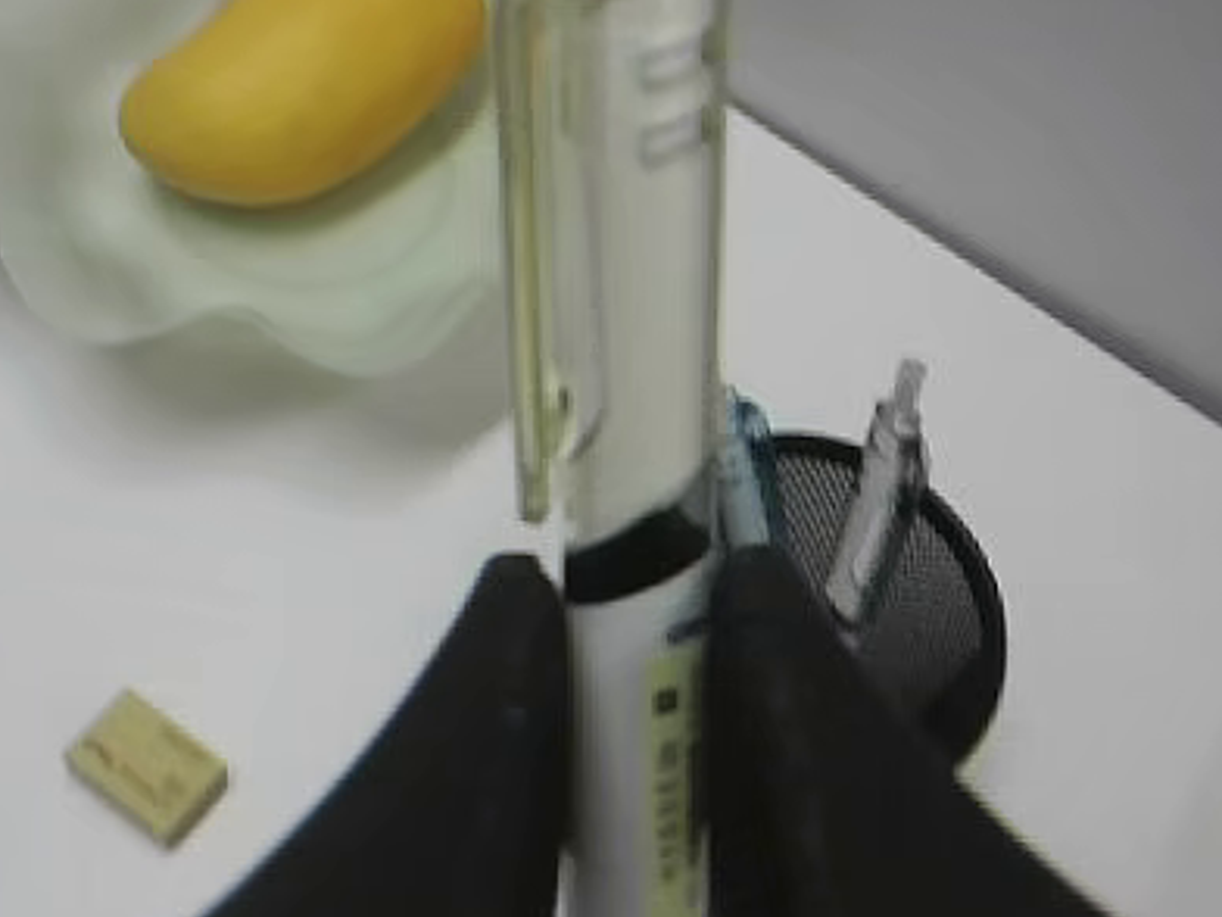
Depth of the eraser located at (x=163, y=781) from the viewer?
35.6 cm.
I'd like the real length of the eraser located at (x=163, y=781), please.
3.4 cm.
